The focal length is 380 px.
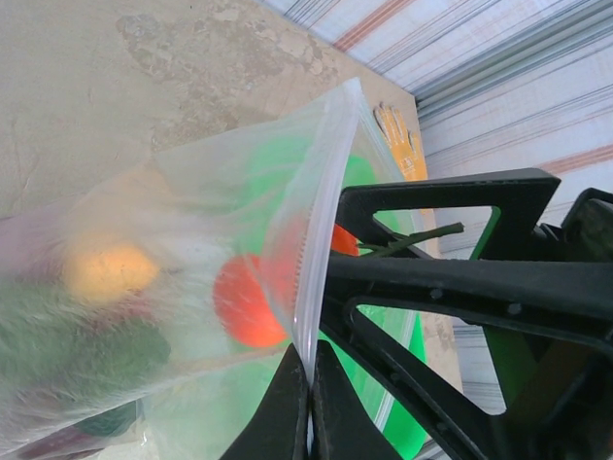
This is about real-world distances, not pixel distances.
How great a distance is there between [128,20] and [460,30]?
0.606 metres

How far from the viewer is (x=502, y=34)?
0.747 meters

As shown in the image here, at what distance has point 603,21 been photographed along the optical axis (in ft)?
2.254

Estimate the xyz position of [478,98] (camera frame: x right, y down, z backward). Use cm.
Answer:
(38.6, -29.4, -84.6)

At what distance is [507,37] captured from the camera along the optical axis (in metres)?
0.758

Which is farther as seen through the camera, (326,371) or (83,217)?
(83,217)

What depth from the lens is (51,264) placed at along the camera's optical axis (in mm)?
312

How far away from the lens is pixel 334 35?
709mm

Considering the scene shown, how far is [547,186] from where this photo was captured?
0.134 metres

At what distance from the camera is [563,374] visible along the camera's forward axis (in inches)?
3.80

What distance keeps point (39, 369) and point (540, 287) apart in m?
0.341

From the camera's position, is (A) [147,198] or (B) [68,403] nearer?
(B) [68,403]

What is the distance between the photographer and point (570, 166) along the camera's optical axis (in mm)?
711

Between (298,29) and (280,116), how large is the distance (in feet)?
0.630

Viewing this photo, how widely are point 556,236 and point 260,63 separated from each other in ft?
1.680

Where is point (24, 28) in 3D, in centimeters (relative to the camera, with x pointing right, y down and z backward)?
(-26.5, -18.9, -34.9)

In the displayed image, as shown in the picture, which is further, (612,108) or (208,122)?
(612,108)

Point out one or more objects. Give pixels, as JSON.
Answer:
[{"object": "zipper", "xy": [322, 231]}]
